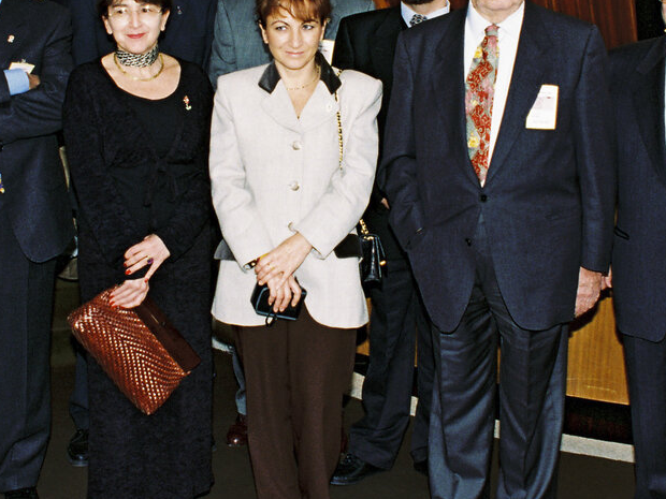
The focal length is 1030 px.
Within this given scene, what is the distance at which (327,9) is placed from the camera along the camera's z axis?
2.85 meters

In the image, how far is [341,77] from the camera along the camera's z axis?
116 inches

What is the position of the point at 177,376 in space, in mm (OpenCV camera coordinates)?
(-444, 362, 2941)

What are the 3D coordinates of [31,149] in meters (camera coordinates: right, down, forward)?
(-0.94, -0.31, 3.14)

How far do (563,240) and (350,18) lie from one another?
1.20m

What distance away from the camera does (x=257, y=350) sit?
2.95 metres

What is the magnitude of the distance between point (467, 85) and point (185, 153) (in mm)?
823

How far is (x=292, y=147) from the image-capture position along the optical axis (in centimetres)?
287

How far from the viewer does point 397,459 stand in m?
3.84

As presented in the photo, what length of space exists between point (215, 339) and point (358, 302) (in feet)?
5.93

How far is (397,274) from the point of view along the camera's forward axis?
359cm

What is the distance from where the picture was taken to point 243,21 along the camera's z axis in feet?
11.5

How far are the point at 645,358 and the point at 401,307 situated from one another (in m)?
0.85

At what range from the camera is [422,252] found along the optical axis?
294cm

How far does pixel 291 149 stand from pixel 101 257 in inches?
25.4

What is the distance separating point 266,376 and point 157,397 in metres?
0.32

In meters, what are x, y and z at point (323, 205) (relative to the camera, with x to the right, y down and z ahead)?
(-0.03, -0.12, 2.86)

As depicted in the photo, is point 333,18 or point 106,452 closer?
point 106,452

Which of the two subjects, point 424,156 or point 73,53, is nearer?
point 424,156

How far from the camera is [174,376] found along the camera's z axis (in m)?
2.94
